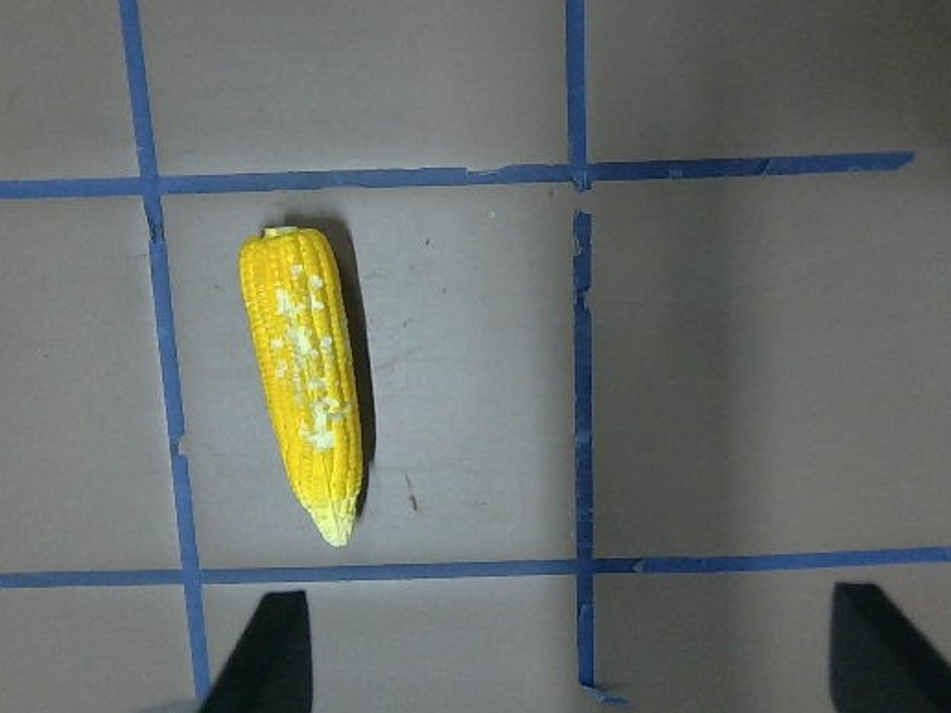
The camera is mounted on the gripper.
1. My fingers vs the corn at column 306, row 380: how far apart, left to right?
left 11.5 cm
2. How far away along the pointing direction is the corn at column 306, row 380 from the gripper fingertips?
30.0 cm
